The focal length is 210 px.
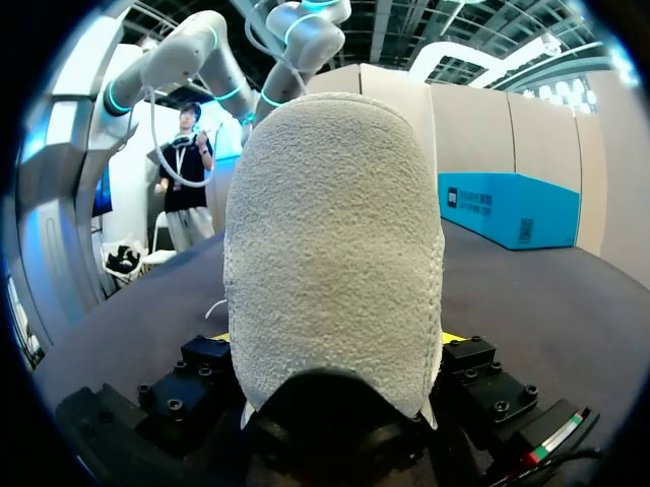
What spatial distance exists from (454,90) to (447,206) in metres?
1.716

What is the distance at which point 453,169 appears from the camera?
5.354ft

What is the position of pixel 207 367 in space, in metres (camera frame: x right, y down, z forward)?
(-0.050, 0.045, 0.061)

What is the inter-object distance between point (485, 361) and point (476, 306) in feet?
0.418

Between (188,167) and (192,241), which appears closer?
(188,167)

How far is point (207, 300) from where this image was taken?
0.190 m

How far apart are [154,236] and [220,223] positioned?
29.25 inches

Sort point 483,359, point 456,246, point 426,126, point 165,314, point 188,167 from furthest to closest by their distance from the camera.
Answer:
point 426,126 → point 188,167 → point 456,246 → point 165,314 → point 483,359

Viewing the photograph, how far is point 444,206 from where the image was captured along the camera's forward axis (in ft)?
1.899

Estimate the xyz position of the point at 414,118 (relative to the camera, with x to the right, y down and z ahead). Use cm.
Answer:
(64.7, -112.6, 149.5)

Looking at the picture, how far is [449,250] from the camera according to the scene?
1.054 feet

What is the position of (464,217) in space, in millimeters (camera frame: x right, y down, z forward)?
(315, -81, 467)

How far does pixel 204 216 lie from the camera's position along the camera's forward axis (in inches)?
51.68

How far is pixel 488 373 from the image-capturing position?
54 mm

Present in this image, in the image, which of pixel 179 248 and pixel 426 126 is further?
pixel 426 126

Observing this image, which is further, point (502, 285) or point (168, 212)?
point (168, 212)

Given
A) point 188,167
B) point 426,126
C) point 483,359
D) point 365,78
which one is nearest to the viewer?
point 483,359

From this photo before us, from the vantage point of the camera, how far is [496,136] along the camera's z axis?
4.346 ft

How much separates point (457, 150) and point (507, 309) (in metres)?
1.915

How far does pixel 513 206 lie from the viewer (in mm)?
286

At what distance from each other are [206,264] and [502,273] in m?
0.430

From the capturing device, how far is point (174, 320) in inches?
5.96

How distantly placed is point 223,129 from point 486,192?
2085mm
